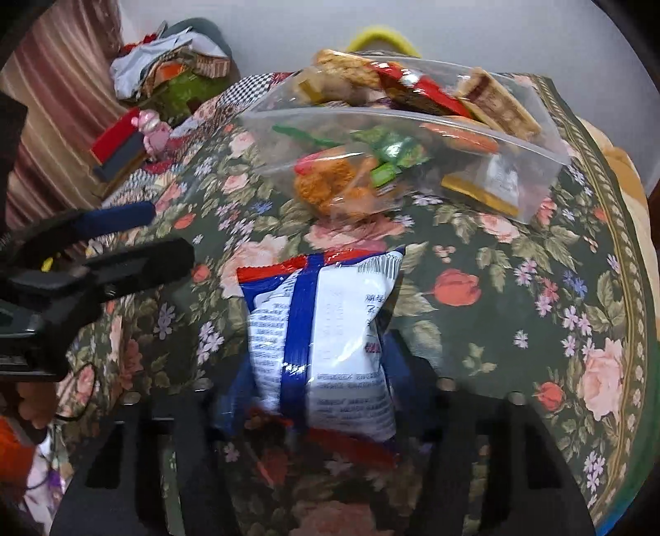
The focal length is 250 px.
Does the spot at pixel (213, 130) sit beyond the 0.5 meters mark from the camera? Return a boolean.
true
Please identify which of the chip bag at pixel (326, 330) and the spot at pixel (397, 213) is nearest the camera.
The chip bag at pixel (326, 330), I think.
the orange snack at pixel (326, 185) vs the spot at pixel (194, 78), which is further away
It's the spot at pixel (194, 78).
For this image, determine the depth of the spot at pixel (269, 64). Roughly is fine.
About 1.11 meters.
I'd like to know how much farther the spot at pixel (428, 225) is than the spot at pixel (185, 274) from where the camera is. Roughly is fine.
My estimate is 0.07 meters.
